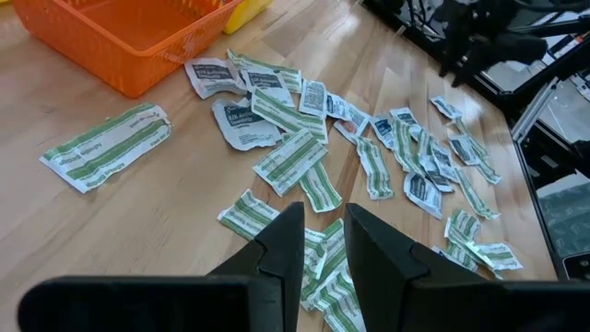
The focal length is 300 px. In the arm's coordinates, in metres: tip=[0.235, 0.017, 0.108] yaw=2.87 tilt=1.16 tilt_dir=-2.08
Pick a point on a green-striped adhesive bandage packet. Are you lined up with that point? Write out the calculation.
Green-striped adhesive bandage packet: pixel (85, 160)
Going straight down, the gripper lands at: (225, 308)
Offset right in the picture ≈ -0.109 m
Offset up in the picture ≈ 0.072 m
Picture right, in the arm's axes = (cos(yaw), sin(yaw)) = (cos(2.87), sin(2.87)) = (-0.963, 0.268)
Picture up, in the arm's axes = (-sin(yaw), cos(yaw)) = (-0.268, -0.963)
Move = offset right × picture right + offset up × picture up = -0.109 × (-0.963, 0.268) + 0.072 × (-0.268, -0.963) = (0.086, -0.099) m
Goal = tip + move = (0.235, 0.017) + (0.086, -0.099) = (0.321, -0.082) m
Distance to move = √(0.086² + (-0.099)²) = 0.131 m
Lined up (within 0.02 m)? 0.131 ≥ 0.02, so no
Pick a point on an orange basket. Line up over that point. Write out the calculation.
Orange basket: pixel (103, 31)
Going straight down, the gripper lands at: (225, 308)
Offset right in the picture ≈ -0.123 m
Offset up in the picture ≈ 0.124 m
Picture right, in the arm's axes = (cos(yaw), sin(yaw)) = (cos(2.87), sin(2.87)) = (-0.963, 0.268)
Picture up, in the arm's axes = (-sin(yaw), cos(yaw)) = (-0.268, -0.963)
Move = offset right × picture right + offset up × picture up = -0.123 × (-0.963, 0.268) + 0.124 × (-0.268, -0.963) = (0.085, -0.152) m
Goal = tip + move = (0.235, 0.017) + (0.085, -0.152) = (0.320, -0.135) m
Distance to move = √(0.085² + (-0.152)²) = 0.174 m
Lined up before the move (within 0.02 m)? 0.174 ≥ 0.02, so no
